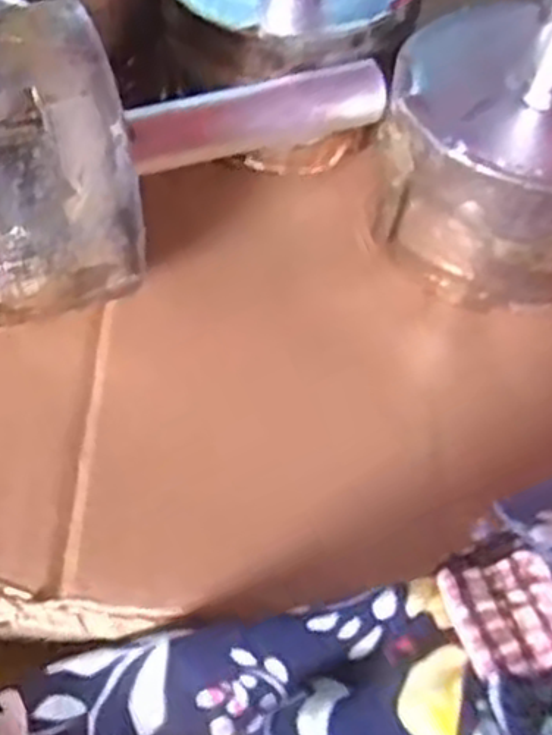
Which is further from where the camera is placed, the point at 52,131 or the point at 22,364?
the point at 22,364

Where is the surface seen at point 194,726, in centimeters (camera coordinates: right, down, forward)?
(-1.5, 6.4, 17.9)

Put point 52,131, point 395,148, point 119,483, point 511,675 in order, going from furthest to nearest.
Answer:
point 395,148, point 119,483, point 52,131, point 511,675

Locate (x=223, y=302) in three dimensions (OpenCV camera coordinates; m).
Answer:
(-0.012, -0.015, 0.232)

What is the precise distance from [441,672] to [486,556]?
2.3cm

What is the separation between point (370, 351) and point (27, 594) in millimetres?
95

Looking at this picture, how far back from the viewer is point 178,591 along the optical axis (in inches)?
7.47

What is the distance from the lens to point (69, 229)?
18.7cm

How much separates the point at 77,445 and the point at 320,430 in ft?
0.171

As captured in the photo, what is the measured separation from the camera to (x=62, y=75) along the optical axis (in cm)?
18.3

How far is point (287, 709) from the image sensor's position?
165mm

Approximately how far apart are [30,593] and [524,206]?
12.4cm

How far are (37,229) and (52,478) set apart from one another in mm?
50

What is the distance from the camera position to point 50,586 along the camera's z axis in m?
0.187

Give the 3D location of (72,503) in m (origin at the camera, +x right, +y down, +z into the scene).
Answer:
(-0.040, 0.027, 0.197)

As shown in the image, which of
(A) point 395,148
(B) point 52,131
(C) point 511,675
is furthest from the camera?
(A) point 395,148

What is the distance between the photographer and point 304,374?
0.744 ft

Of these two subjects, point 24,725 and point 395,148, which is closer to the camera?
point 24,725

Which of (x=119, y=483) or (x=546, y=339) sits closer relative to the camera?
(x=119, y=483)

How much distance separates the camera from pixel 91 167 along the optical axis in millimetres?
184

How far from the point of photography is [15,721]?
193 mm

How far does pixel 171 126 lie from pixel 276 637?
0.109m

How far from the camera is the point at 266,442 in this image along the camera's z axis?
21.5 centimetres
